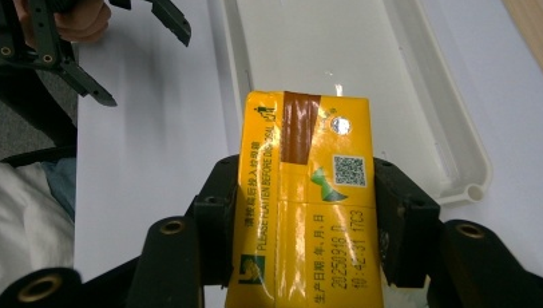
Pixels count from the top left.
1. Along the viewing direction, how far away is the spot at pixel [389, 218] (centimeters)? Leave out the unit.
7.5
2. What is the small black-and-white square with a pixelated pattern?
A QR code.
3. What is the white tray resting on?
The white tray is resting on a pale table.
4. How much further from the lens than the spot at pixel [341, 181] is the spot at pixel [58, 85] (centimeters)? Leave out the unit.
97.1
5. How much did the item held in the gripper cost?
The photo doesn't show its price, so I can't tell.
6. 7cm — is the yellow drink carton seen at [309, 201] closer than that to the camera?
No
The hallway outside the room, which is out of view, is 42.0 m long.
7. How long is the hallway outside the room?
The hallway outside the room is 42.0 m long.
